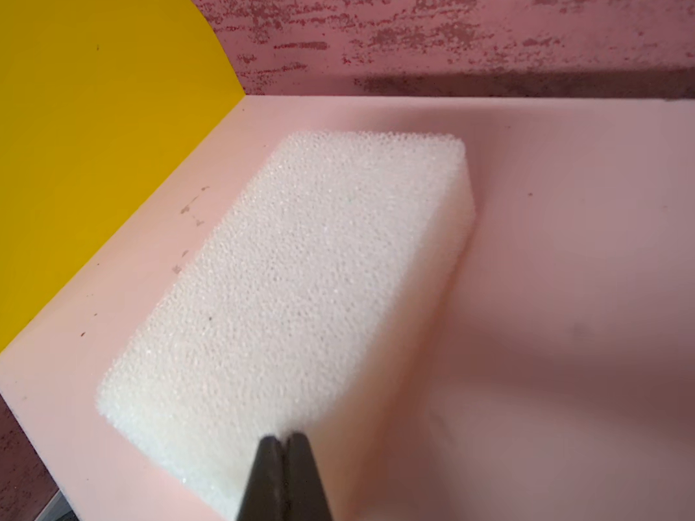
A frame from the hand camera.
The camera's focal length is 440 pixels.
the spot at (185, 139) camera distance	239 millimetres
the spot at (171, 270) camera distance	186 millimetres
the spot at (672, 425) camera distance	107 millimetres
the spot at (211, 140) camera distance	246 millimetres
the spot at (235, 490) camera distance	99 millimetres
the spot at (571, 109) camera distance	172 millimetres
